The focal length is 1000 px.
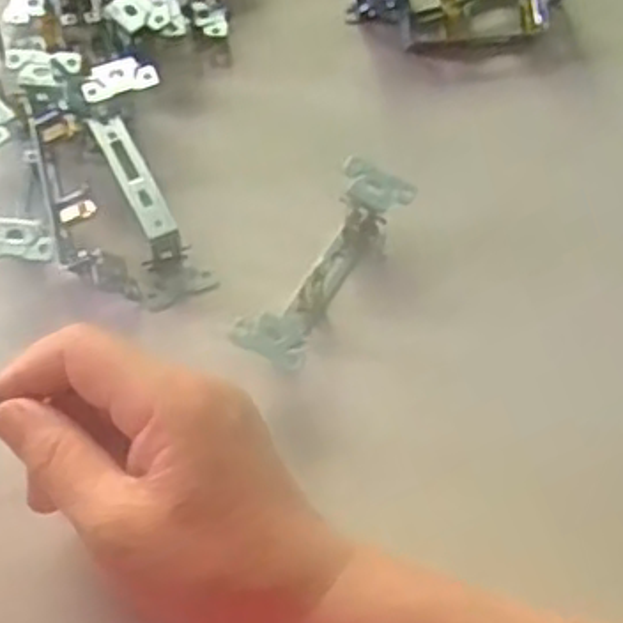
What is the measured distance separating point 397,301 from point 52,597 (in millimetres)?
192

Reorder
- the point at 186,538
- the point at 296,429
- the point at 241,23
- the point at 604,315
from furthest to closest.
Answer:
the point at 241,23 > the point at 604,315 > the point at 296,429 > the point at 186,538

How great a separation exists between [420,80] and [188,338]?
17.8 cm

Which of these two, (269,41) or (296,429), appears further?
(269,41)

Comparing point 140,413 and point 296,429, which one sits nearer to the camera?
point 140,413

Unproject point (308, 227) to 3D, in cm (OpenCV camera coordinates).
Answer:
(-0.1, -3.7, 45.0)

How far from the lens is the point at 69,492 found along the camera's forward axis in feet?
1.063

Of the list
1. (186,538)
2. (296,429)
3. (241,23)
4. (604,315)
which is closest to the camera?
(186,538)

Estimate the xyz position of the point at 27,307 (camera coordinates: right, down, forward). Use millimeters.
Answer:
(-121, -2, 419)

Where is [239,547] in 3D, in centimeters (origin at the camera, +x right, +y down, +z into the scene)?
(-2.3, 7.5, 31.2)

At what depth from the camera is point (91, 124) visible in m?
0.439

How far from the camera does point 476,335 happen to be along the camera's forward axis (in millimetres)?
446

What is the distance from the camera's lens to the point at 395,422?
1.388 ft

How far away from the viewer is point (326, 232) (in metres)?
0.448

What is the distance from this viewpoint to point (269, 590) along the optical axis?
12.31 inches

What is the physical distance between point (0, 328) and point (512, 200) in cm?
23.6

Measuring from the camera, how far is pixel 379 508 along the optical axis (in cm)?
40.1

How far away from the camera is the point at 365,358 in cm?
43.0

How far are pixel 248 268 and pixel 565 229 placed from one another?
0.479ft

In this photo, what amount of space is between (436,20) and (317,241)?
14.0cm

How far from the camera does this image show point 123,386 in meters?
0.329

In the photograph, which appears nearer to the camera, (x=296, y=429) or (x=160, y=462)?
(x=160, y=462)

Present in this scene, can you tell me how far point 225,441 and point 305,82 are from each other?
226 mm
